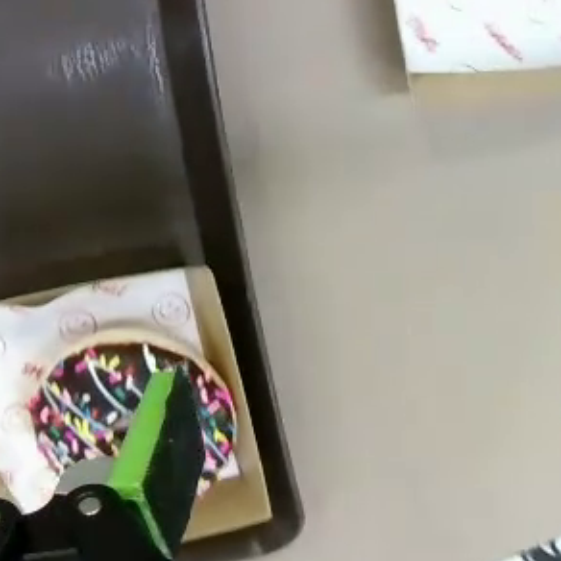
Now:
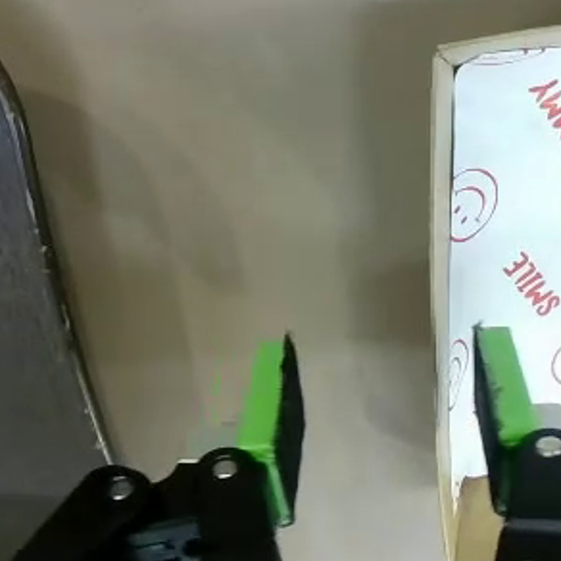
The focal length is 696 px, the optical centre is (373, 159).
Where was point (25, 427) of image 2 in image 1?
[119, 68]
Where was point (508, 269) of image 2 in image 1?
out of view
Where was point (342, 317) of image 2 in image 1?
out of view
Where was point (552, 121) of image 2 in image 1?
out of view
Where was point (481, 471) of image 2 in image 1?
[417, 68]
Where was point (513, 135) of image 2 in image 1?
out of view
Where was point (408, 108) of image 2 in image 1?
out of view
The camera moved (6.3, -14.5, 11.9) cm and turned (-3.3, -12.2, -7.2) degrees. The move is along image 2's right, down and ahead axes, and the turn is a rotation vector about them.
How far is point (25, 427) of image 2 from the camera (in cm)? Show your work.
Same point in image 1: (119, 68)
Lens distortion: too large to triangulate
Depth by eye ≈ 17.8 cm
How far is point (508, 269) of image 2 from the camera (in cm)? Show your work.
Same point in image 1: out of view, so can't triangulate
Depth by eye ≈ 17.3 cm
